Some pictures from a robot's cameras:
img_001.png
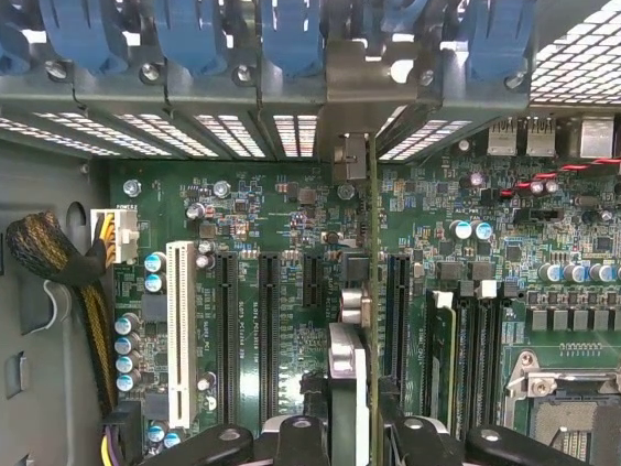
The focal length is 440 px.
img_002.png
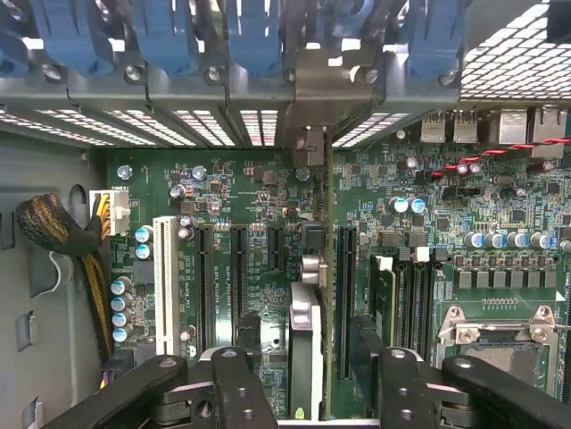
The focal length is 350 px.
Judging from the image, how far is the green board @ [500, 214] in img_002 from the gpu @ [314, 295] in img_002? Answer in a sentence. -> The distance separating the green board @ [500, 214] in img_002 and the gpu @ [314, 295] in img_002 is roughly 136 mm.
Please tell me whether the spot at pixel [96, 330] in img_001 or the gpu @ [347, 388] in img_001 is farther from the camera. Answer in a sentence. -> Of the two, the spot at pixel [96, 330] in img_001 and the gpu @ [347, 388] in img_001, the farther is the spot at pixel [96, 330] in img_001.
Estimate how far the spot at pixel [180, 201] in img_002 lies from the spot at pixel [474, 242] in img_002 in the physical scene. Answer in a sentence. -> The estimated distance from the spot at pixel [180, 201] in img_002 to the spot at pixel [474, 242] in img_002 is 169 mm.
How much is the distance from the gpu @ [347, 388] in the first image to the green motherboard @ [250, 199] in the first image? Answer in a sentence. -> The vector from the gpu @ [347, 388] in the first image to the green motherboard @ [250, 199] in the first image has a length of 107 mm.
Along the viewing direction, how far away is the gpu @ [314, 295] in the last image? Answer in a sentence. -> The depth of the gpu @ [314, 295] in the last image is 144 mm.
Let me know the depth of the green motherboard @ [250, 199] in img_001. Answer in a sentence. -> Seen from the camera, the green motherboard @ [250, 199] in img_001 lies at a depth of 207 mm.
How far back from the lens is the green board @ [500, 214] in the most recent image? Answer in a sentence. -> Seen from the camera, the green board @ [500, 214] in the most recent image lies at a depth of 207 mm.
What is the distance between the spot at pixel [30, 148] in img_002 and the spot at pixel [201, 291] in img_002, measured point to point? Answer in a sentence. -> The vector from the spot at pixel [30, 148] in img_002 to the spot at pixel [201, 291] in img_002 has a length of 108 mm.
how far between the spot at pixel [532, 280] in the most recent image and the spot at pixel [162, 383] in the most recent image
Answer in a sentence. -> A straight line from the spot at pixel [532, 280] in the most recent image to the spot at pixel [162, 383] in the most recent image would be 211 mm long.
